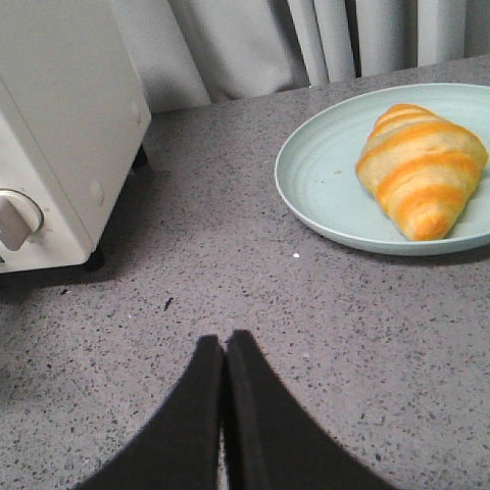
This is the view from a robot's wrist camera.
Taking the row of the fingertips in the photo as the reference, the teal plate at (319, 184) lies above it.
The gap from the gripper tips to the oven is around 242 millimetres.
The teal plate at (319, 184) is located 295 millimetres from the end effector's fingertips.
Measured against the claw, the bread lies right.
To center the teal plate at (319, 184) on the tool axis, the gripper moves 73 millimetres to the right and 31 millimetres down.
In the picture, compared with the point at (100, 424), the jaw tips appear higher.
